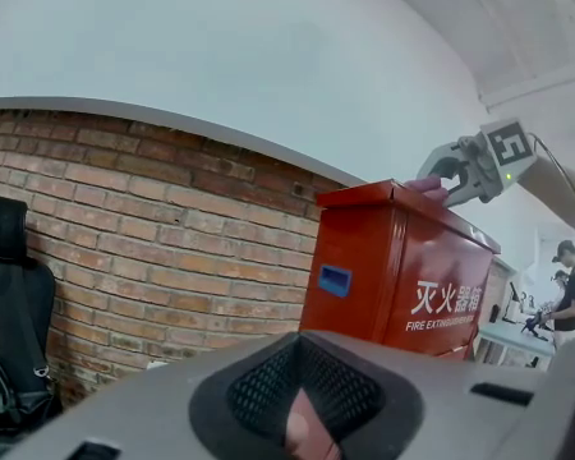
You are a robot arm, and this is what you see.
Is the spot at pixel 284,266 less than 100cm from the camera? Yes.
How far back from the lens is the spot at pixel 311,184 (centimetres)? 65.6cm.
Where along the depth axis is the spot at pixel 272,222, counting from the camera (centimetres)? 61.2cm.
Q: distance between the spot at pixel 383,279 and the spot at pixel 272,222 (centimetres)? 45.5cm.
